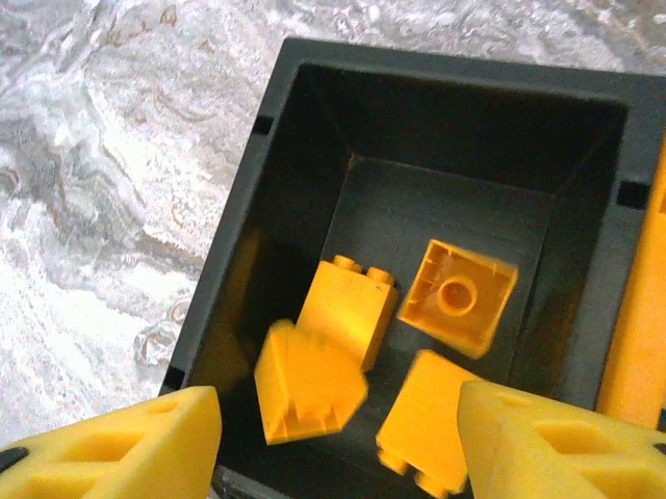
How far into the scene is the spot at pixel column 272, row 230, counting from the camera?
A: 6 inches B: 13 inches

A: 6 inches

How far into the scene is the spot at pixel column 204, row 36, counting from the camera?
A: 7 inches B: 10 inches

B: 10 inches

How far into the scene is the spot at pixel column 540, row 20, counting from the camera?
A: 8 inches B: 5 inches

A: 8 inches

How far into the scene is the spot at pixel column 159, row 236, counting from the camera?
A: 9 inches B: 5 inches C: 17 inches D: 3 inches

A: 9 inches

